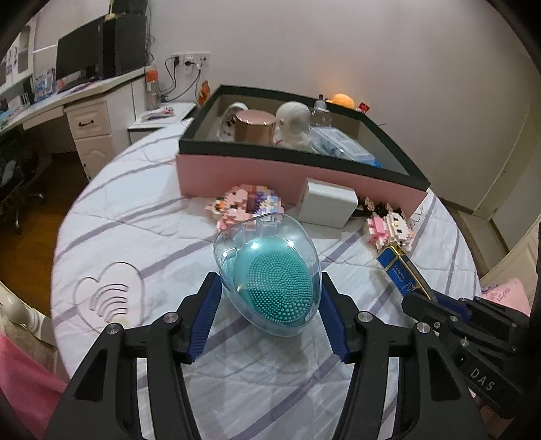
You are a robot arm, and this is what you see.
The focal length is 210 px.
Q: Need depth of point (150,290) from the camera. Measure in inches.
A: I'd estimate 4.8 in.
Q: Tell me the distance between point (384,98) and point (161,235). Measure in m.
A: It comes to 1.574 m.
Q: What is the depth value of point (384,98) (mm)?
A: About 1089 mm.
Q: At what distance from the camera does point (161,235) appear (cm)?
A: 15.4 cm or so.
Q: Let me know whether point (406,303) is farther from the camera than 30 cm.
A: no
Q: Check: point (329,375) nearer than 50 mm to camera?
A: no
